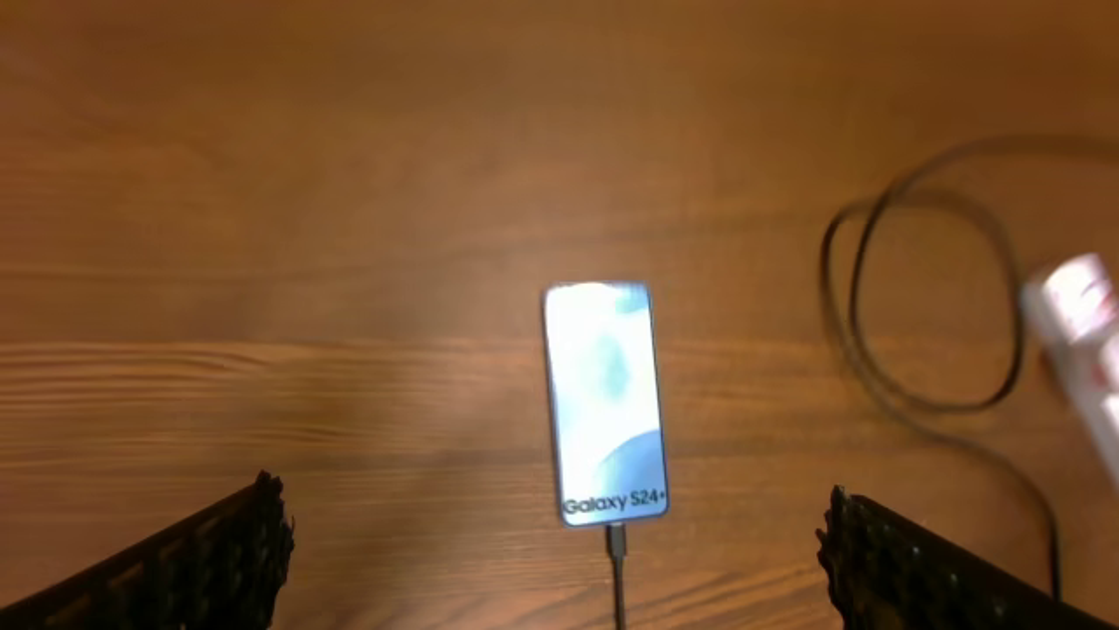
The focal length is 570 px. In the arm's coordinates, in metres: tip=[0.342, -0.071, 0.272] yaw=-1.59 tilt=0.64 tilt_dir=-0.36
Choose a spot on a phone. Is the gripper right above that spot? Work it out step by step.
Phone: pixel (612, 475)
Where the gripper would land: (453, 428)
Gap right in the image ≈ 0.105 m
Gap up in the image ≈ -0.031 m
Image right, in the arm's axes = (cos(yaw), sin(yaw)) = (cos(-1.59), sin(-1.59)) = (-0.019, -1.000)
Image up, in the arm's axes = (-sin(yaw), cos(yaw)) = (1.000, -0.019)
Move = gap right · image right + gap up · image up = 0.105 · (-0.019, -1.000) + (-0.031) · (1.000, -0.019) = (-0.033, -0.104) m
Target = tip + move = (0.342, -0.071) + (-0.033, -0.104) = (0.309, -0.175) m
Length of the move = √((-0.033)² + (-0.104)²) = 0.109 m
Lined up (within 0.02 m)? 0.109 ≥ 0.02, so no
